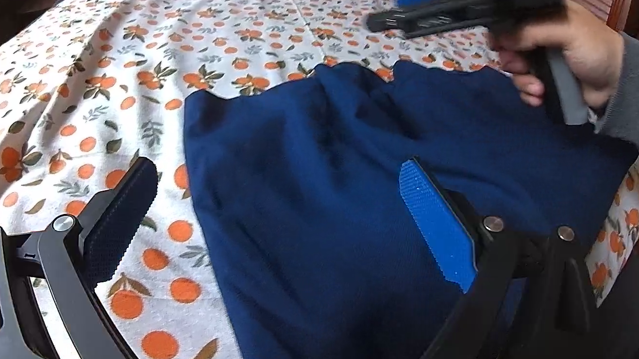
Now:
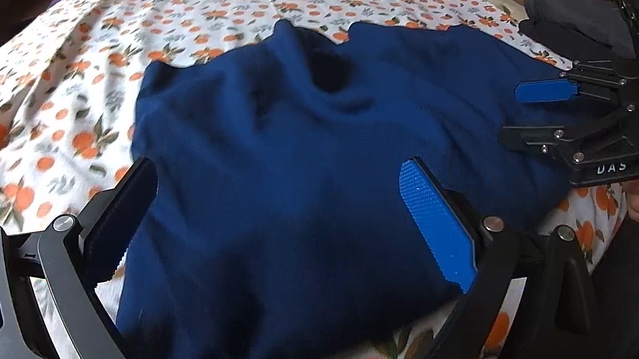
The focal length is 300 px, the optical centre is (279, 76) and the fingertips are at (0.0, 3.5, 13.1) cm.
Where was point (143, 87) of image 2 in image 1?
[191, 122]
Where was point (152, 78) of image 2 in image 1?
[201, 113]
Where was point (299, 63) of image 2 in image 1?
[357, 106]
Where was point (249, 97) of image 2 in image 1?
[318, 145]
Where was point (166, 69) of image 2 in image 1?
[212, 101]
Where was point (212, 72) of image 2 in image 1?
[270, 111]
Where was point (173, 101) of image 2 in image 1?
[237, 147]
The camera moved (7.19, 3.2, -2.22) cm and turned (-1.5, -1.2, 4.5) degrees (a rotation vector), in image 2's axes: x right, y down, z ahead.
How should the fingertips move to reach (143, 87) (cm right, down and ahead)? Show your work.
Match in image 1: (191, 122)
Lens distortion: too large to triangulate
Estimated depth ≈ 30.5 cm
Right of the camera ≈ -14.8 cm
Down from the camera ≈ 1.2 cm
From the fingertips = (right, down, depth) − fingertips = (-14.8, 1.2, 30.5) − (0.0, 3.5, 13.1) = (-14.8, -2.3, 17.4) cm
Would the fingertips close on that exact spot? no
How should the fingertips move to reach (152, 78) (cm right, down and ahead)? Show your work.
Match in image 1: (201, 113)
Lens distortion: too large to triangulate
Estimated depth ≈ 31.4 cm
Right of the camera ≈ -14.1 cm
Down from the camera ≈ 0.3 cm
From the fingertips = (right, down, depth) − fingertips = (-14.1, 0.3, 31.4) − (0.0, 3.5, 13.1) = (-14.1, -3.2, 18.3) cm
Would the fingertips close on that exact spot? no
